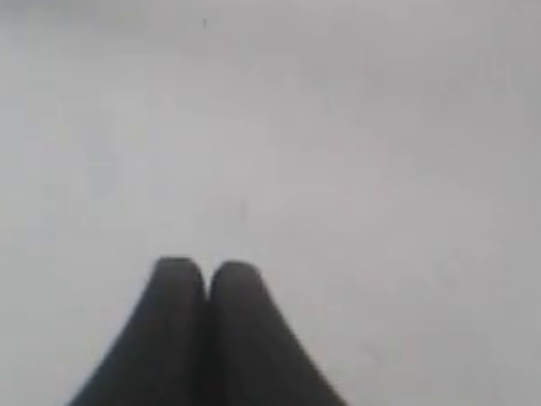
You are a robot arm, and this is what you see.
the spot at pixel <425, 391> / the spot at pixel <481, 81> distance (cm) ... 11.2
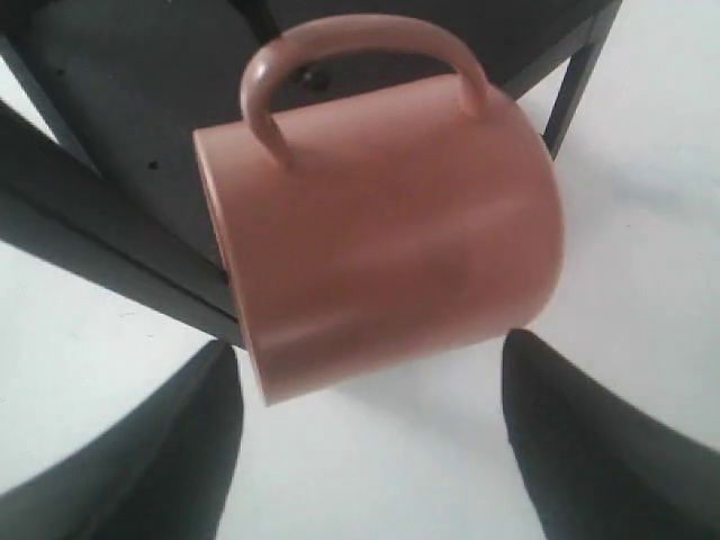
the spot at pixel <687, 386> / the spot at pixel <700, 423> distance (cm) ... 2.4
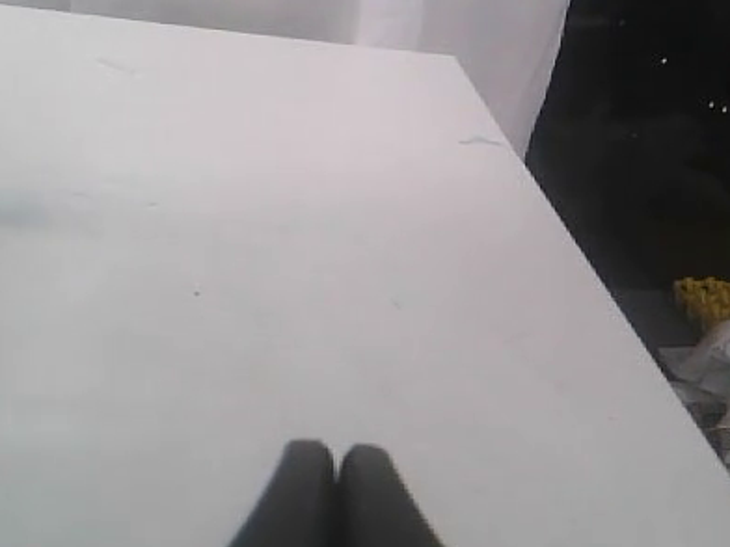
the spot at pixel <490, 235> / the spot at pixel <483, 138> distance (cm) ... 13.7
